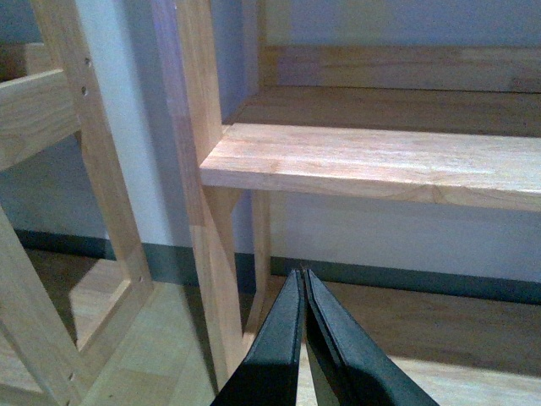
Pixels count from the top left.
For this image, determine the depth of the spot at <416, 318>.
A) 10.9 cm B) 34.8 cm C) 19.5 cm D) 62.2 cm
D
Compute the norm of the vector from the spot at <167, 350> to the spot at <285, 161>.
A) 52.4 cm B) 87.4 cm
A
From where this photo was taken, how far away is the spot at <343, 326>?
A) 5.1 cm B) 7.3 cm
B
